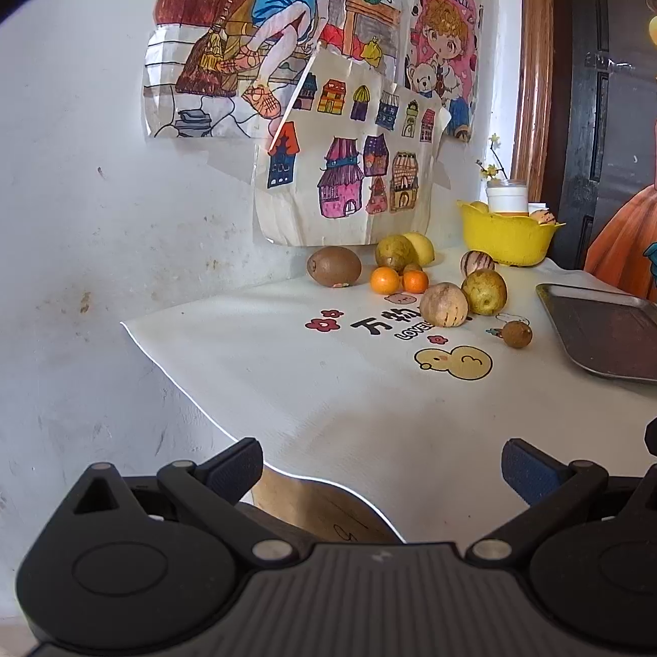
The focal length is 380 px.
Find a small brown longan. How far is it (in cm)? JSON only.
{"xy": [516, 333], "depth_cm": 32.8}
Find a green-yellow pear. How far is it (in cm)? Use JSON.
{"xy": [485, 292], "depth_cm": 37.9}
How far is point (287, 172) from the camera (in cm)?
39.2
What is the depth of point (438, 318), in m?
0.352
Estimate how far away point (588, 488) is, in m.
0.076
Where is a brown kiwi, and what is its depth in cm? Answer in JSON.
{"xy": [334, 266], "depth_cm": 41.9}
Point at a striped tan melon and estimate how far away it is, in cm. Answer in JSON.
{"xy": [444, 304], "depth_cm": 34.6}
